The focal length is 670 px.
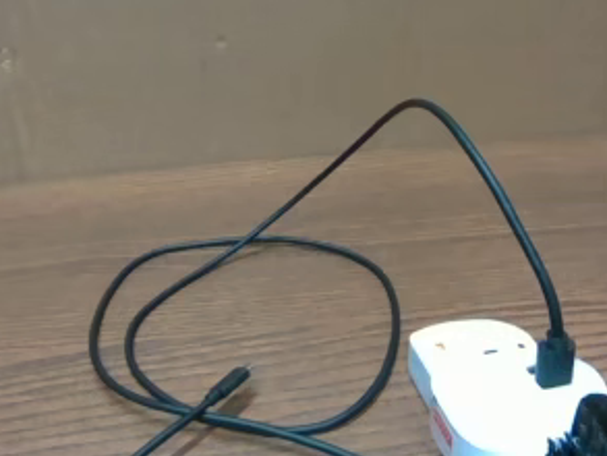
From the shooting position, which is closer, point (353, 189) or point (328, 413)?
point (328, 413)

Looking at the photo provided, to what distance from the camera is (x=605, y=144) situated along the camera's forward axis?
63.2cm

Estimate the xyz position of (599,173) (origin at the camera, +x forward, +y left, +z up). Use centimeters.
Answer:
(58.0, -24.6, 4.7)

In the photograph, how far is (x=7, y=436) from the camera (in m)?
0.339

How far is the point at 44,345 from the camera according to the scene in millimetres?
403

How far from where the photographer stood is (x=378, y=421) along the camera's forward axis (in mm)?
346

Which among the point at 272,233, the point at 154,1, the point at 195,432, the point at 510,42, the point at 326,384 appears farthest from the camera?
the point at 510,42

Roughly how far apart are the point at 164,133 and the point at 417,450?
0.388 metres

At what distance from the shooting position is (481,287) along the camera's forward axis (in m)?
0.444

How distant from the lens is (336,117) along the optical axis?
628 mm

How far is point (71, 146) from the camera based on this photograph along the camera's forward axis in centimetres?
60.8

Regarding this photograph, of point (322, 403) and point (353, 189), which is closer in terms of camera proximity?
point (322, 403)

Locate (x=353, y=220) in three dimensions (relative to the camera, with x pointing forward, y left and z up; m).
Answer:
(0.523, -0.037, 0.006)

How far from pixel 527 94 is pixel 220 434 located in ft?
1.486

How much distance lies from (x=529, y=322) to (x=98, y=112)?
1.320 ft

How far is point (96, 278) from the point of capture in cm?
46.3

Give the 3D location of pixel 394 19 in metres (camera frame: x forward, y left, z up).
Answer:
(0.593, -0.080, 0.185)

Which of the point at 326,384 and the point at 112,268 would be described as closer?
the point at 326,384

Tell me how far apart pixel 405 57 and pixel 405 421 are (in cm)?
36.6

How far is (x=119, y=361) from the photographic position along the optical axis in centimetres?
38.8

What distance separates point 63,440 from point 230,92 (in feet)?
1.170

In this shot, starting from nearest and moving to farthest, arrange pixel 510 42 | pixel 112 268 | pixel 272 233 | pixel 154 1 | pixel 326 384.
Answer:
pixel 326 384
pixel 112 268
pixel 272 233
pixel 154 1
pixel 510 42

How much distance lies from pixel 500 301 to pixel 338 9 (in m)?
0.295
